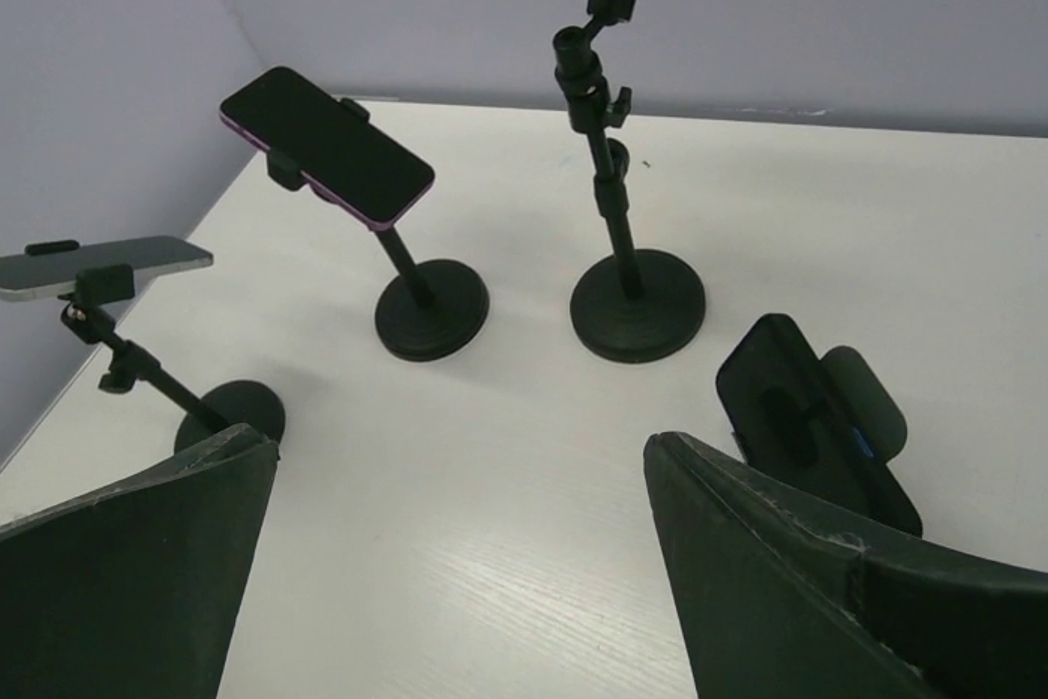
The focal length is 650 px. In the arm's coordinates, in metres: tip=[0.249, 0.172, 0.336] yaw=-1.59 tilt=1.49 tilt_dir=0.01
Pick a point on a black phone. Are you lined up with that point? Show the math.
Black phone: at (813, 420)
Where the gripper would land, going straight down: (626, 672)
Gap right in the picture ≈ 0.127 m
Gap up in the picture ≈ 0.102 m
Picture right, in the arm's axes = (cos(yaw), sin(yaw)) = (cos(-1.59), sin(-1.59)) = (-0.019, -1.000)
Picture up, in the arm's axes = (-sin(yaw), cos(yaw)) = (1.000, -0.019)
Move = gap right × picture right + gap up × picture up = 0.127 × (-0.019, -1.000) + 0.102 × (1.000, -0.019) = (0.100, -0.129) m
Goal = tip + move = (0.249, 0.172) + (0.100, -0.129) = (0.349, 0.043) m
Length of the move = √(0.100² + (-0.129)²) = 0.163 m
Lined up (within 0.02 m)? 0.163 ≥ 0.02, so no
